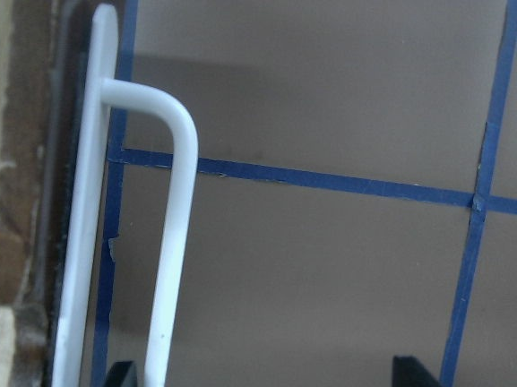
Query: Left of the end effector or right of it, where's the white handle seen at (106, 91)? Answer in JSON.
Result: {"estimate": "left"}
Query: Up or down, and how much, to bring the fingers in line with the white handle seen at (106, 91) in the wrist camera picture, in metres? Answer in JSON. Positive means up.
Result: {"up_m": 0.099}
